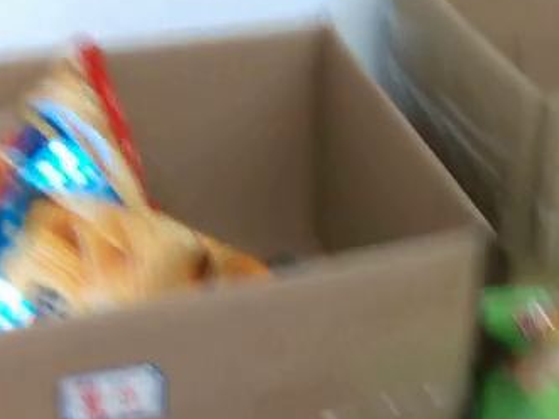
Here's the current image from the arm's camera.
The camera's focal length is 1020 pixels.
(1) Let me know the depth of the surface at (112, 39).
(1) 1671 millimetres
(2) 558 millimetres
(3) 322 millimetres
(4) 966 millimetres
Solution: 2
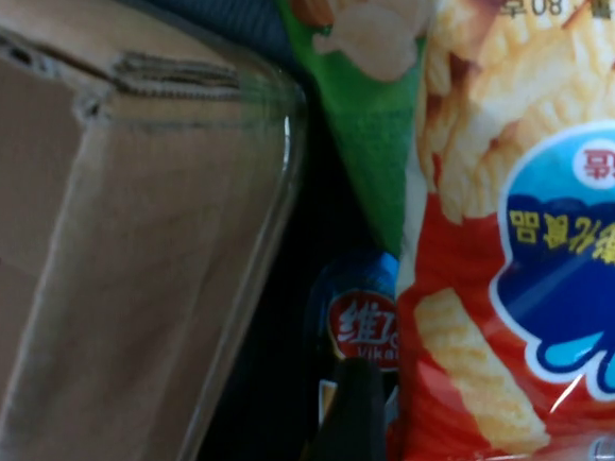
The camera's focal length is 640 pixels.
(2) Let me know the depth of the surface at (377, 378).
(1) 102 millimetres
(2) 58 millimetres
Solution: 1
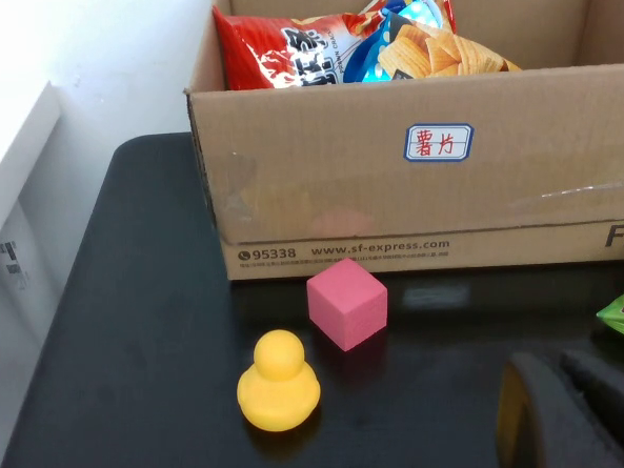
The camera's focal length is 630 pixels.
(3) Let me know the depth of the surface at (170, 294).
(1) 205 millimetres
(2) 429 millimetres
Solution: 2
